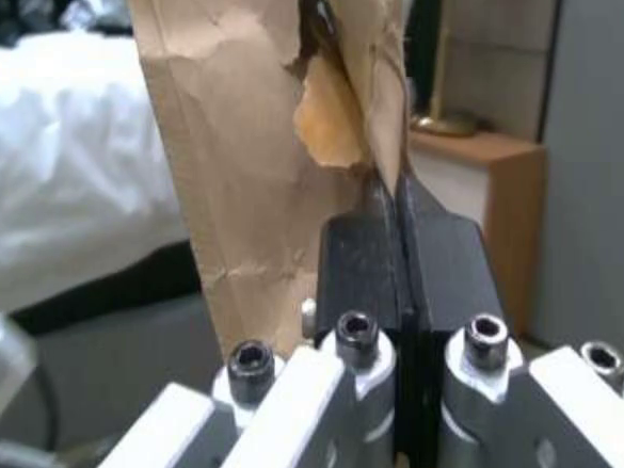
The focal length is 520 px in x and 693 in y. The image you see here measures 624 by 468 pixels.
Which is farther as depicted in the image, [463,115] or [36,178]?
[463,115]

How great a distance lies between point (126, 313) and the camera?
1.075 metres

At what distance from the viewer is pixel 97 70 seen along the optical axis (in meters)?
0.964

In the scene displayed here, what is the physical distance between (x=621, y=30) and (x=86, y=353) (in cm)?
138.5

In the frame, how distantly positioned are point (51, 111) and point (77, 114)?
4.1 cm

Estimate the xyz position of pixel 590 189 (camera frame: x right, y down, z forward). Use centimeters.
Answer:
(78.8, -9.5, 141.3)

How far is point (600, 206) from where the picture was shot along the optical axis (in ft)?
4.610

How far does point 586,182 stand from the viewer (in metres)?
1.419

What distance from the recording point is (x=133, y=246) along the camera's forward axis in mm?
1028

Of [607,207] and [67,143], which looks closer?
[67,143]

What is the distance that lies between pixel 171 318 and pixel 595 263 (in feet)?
3.820

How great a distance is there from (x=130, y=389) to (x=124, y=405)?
27 mm

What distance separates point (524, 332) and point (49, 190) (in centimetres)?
136.0

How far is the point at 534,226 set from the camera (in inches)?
58.76

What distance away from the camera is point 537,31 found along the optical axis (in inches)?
56.09

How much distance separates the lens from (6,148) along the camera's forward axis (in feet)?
2.788

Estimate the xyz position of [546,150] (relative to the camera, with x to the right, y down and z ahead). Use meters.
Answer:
(0.679, -0.181, 1.451)

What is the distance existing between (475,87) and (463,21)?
0.160m

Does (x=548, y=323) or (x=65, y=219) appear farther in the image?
(x=548, y=323)

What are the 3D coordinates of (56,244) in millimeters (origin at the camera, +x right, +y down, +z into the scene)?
(-438, 13, 911)

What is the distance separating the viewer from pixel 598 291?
145.9cm
